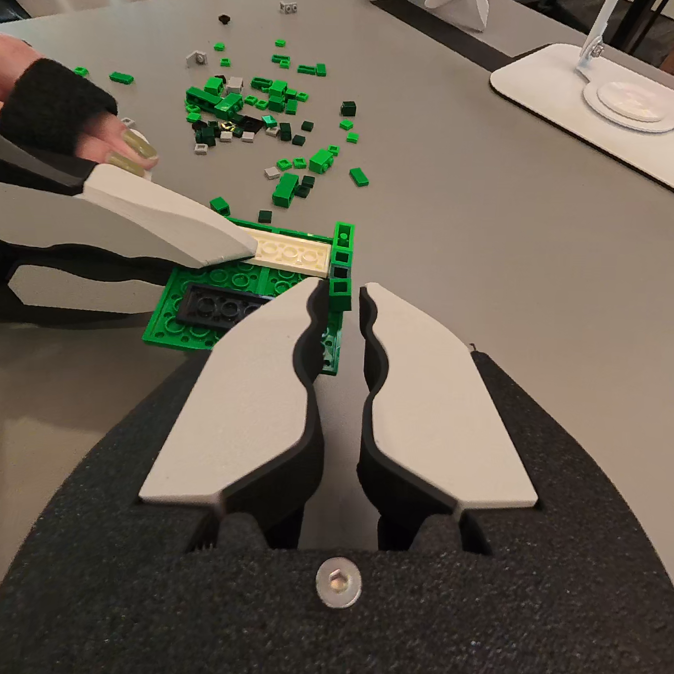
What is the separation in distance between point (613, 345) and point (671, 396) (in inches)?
1.40

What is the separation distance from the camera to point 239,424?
0.077 m

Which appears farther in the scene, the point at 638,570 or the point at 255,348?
the point at 255,348

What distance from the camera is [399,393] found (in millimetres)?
83

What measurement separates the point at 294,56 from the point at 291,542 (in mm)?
390

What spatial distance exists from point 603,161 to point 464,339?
230 mm

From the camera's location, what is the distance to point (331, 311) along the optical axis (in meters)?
0.146

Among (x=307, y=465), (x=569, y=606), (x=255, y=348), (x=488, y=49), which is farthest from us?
(x=488, y=49)

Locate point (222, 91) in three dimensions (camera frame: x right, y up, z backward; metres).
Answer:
(-0.092, 0.200, -0.304)

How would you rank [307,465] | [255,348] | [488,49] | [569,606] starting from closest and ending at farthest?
1. [569,606]
2. [307,465]
3. [255,348]
4. [488,49]

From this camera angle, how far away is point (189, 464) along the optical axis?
2.73 inches

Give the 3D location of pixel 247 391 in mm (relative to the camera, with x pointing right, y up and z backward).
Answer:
(-19, -11, -84)

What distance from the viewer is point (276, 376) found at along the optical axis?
0.087 meters

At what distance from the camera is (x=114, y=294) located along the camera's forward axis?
0.151 meters

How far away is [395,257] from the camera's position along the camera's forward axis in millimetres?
233

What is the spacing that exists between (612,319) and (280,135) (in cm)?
25.4

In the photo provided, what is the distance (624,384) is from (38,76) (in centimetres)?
28.0

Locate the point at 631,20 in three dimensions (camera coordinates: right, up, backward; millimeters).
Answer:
(1122, 1204, -1386)

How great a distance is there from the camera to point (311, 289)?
0.384ft

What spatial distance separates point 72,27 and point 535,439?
0.479 meters

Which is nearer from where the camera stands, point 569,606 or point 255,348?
point 569,606

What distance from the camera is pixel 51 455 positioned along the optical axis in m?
0.162
